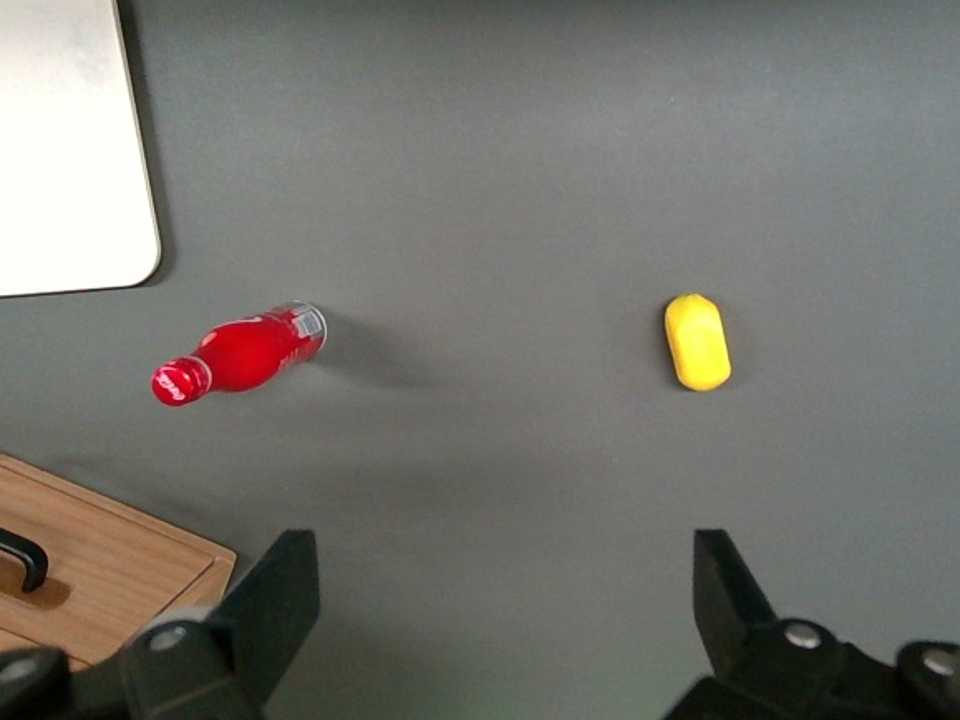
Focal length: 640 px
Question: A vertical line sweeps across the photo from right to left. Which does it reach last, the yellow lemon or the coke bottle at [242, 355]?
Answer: The coke bottle

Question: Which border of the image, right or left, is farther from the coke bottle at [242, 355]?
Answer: Right

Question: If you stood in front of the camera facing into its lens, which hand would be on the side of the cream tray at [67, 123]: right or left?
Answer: Right

